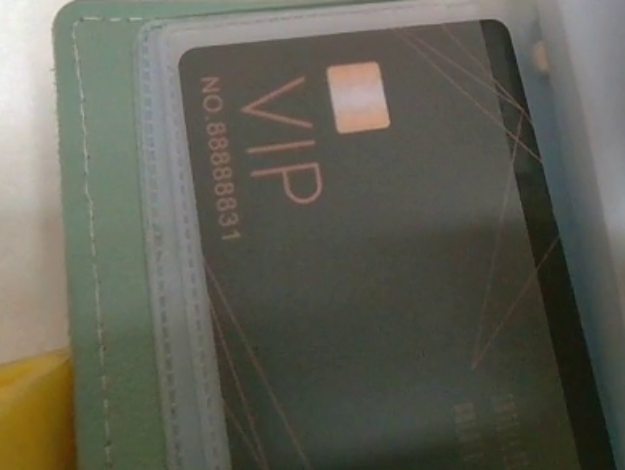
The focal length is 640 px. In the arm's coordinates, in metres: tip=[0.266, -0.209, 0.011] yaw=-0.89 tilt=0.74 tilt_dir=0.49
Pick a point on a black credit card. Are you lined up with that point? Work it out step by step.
Black credit card: at (407, 373)
Spot straight below the gripper: (408, 379)
Offset right in the image ~ 0.000 m
Offset up in the image ~ 0.001 m
Image right, in the arm's axes = (cos(yaw), sin(yaw)) = (cos(-0.89), sin(-0.89)) = (0.629, -0.777)
Image up, in the arm's axes = (-sin(yaw), cos(yaw)) = (0.777, 0.629)
Move = offset right * image right + offset up * image up = 0.000 * (0.629, -0.777) + 0.001 * (0.777, 0.629) = (0.001, 0.001) m
Goal = tip + move = (0.266, -0.209) + (0.001, 0.001) = (0.267, -0.208) m
Length of the move = sqrt(0.001**2 + 0.001**2) = 0.001 m
Lined up (within 0.02 m)? 0.001 < 0.02, so yes
